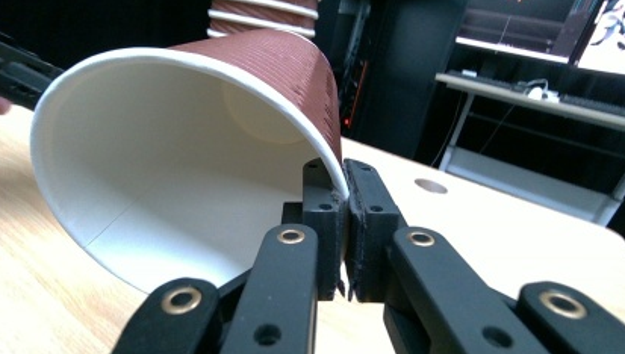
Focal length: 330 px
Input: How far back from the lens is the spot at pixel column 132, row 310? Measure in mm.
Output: Maybe 199 mm.
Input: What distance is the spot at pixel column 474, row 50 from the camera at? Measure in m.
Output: I'd say 1.702 m.
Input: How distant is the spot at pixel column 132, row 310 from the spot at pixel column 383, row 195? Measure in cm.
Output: Roughly 18.8 cm.
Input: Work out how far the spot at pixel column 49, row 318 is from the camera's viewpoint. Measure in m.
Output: It's 0.184 m away.
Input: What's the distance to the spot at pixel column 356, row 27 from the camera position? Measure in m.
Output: About 1.935 m.
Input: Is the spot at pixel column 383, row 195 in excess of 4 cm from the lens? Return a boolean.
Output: True
